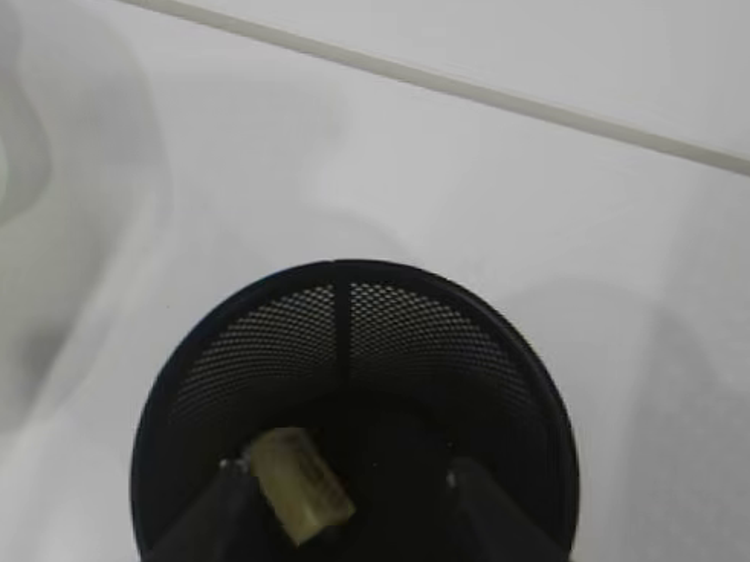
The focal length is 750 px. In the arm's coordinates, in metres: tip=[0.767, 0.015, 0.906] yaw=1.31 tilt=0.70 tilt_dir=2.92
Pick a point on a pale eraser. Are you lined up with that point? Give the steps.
Pale eraser: pixel (301, 481)
Spot straight below the gripper: (350, 505)
Gap right in the picture ~ -0.014 m
Gap up in the picture ~ 0.007 m
Picture right, in the arm's axes = (cos(yaw), sin(yaw)) = (cos(1.31), sin(1.31)) = (0.258, 0.966)
Picture up, in the arm's axes = (-sin(yaw), cos(yaw)) = (-0.966, 0.258)
Move = gap right * picture right + gap up * picture up = -0.014 * (0.258, 0.966) + 0.007 * (-0.966, 0.258) = (-0.010, -0.012) m
New position = tip + move = (0.767, 0.015) + (-0.010, -0.012) = (0.757, 0.003) m
Distance to move = sqrt((-0.010)**2 + (-0.012)**2) = 0.016 m
Lined up (within 0.02 m)? 0.016 < 0.02, so yes
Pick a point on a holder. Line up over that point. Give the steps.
Holder: pixel (349, 284)
Spot straight below the gripper: (350, 505)
Gap right in the picture ~ 0.001 m
Gap up in the picture ~ 0.043 m
Picture right, in the arm's axes = (cos(yaw), sin(yaw)) = (cos(1.31), sin(1.31)) = (0.258, 0.966)
Picture up, in the arm's axes = (-sin(yaw), cos(yaw)) = (-0.966, 0.258)
Move = gap right * picture right + gap up * picture up = 0.001 * (0.258, 0.966) + 0.043 * (-0.966, 0.258) = (-0.041, 0.012) m
New position = tip + move = (0.767, 0.015) + (-0.041, 0.012) = (0.726, 0.027) m
Distance to move = sqrt((-0.041)**2 + 0.012**2) = 0.043 m
Already lined up (within 0.02 m)? 0.043 >= 0.02, so no
